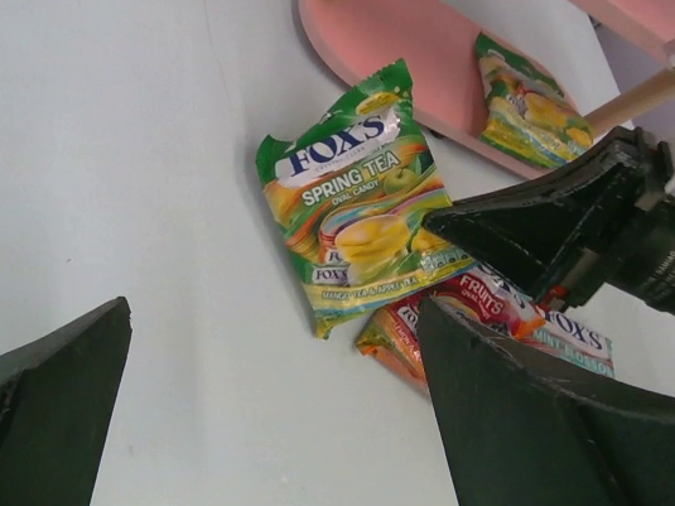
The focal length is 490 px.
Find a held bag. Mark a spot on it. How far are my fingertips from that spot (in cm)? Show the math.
Where the fingertips would meet: at (271, 308), depth: about 14.9 cm
Held bag: at (362, 201), depth: about 35.0 cm
Forward = object depth - fingertip depth = 35.0 - 14.9 = 20.1 cm
Right of the fingertips: about 6.2 cm
Down from the fingertips: about -5.2 cm
Total distance = sqrt(forward^2 + right^2 + down^2) = sqrt(20.1^2 + 6.2^2 + (-5.2)^2) = 21.7 cm
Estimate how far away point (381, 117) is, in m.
0.346
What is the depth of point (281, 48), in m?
0.463
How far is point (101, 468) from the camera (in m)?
0.283
